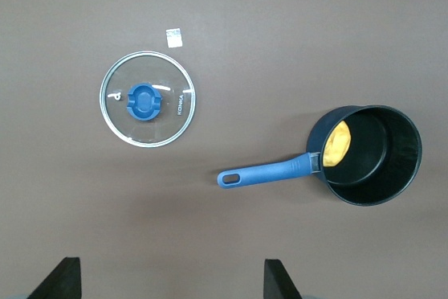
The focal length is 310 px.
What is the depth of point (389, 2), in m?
0.544
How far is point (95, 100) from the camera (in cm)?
56.5
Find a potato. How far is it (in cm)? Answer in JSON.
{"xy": [338, 142], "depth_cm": 55.3}
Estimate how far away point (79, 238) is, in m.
0.612
